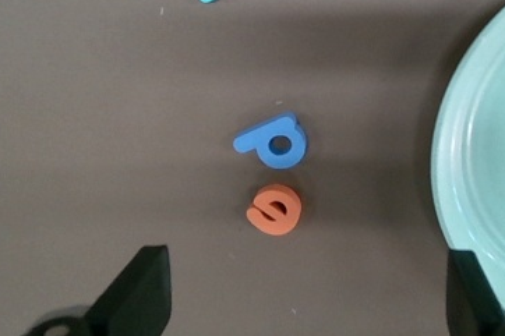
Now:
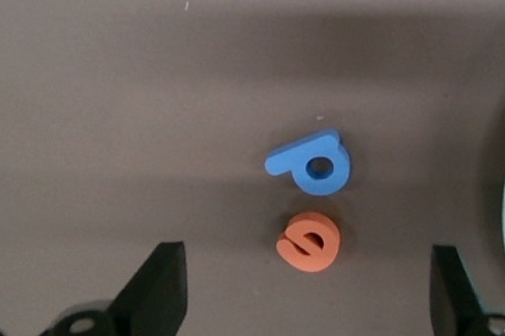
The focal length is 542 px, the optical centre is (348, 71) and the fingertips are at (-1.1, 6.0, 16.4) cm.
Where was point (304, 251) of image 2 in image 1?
[271, 217]
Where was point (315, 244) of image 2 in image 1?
[280, 211]
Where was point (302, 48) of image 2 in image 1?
[261, 44]
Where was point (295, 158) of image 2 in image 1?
[258, 137]
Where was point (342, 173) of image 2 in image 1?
[299, 149]
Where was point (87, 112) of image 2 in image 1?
[79, 106]
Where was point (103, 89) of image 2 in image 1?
[93, 86]
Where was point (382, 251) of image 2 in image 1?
[338, 215]
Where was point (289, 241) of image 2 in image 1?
[257, 210]
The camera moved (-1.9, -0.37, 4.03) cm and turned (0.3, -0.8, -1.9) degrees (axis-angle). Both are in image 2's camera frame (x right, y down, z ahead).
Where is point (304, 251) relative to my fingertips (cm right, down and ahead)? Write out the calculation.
Match in image 1: (271, 217)
Lens distortion: small
With the camera's turn undone = (271, 217) rotated by (-0.3, 0.8, 1.9) degrees = (274, 217)
Disparity in y = 217 - 251 = -34 px
Pixels from centre = 217 - 71 = 146 px
Depth = (focal length × move down - pixels from centre × move ahead) / disparity = (542 × (-0.37) - 146 × 4.03) / (-34) = (-200.54 - 588.38) / (-34) = -788.92 / (-34) = 23.2 cm
Right of the camera = (x - centre x) × depth / focal length = (304 - 348) × 23.2 / 542 = -1.9 cm
Down from the camera = (y - centre y) × depth / focal length = (251 - 71) × 23.2 / 542 = 7.7 cm
Offset = (right, down, depth) - fingertips = (-1.9, 7.7, 23.2) - (-1.1, 6.0, 16.4) = (-0.8, 1.7, 6.8) cm
Between the fingers? no
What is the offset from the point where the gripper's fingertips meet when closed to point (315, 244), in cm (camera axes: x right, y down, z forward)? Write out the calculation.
Match in image 1: (280, 211)
Lens distortion: small
With the camera's turn undone = (280, 211) rotated by (-0.3, 0.8, 1.9) degrees = (283, 212)
Disparity in x = 283 - 315 = -32 px
Pixels from centre = 283 - 348 = -65 px
Depth = (focal length × move right - pixels from centre × move ahead) / disparity = (542 × (-1.9) - (-65) × 4.03) / (-32) = (-1029.8 - (-261.95)) / (-32) = -767.85 / (-32) = 24.0 cm
Right of the camera = (x - centre x) × depth / focal length = (315 - 348) × 24.0 / 542 = -1.5 cm
Down from the camera = (y - centre y) × depth / focal length = (244 - 71) × 24.0 / 542 = 7.7 cm
Offset = (right, down, depth) - fingertips = (-1.5, 7.7, 24.0) - (-1.1, 6.0, 16.4) = (-0.4, 1.7, 7.6) cm
Between the fingers? no
